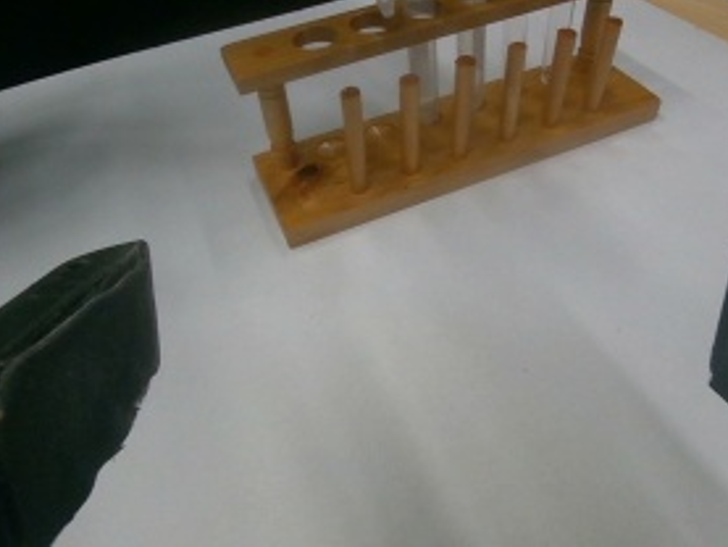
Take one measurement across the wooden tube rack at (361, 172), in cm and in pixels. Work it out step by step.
True size ≈ 19.3 cm
Edge pixels: (270, 142), (615, 38)
Size in the image = √((615 − 270)² + (142 − 38)²) = 360 px
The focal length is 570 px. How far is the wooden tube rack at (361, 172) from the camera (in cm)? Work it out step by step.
Distance = focal length × true size ÷ size in the image = 570 × 19.3 ÷ 360 = 30.6 cm
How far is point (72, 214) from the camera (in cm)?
33.1
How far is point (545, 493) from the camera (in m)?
0.206
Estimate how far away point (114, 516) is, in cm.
21.0
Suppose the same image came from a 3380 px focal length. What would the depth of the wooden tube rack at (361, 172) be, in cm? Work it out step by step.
Distance = focal length × true size ÷ size in the image = 3380 × 19.3 ÷ 360 = 181.2 cm
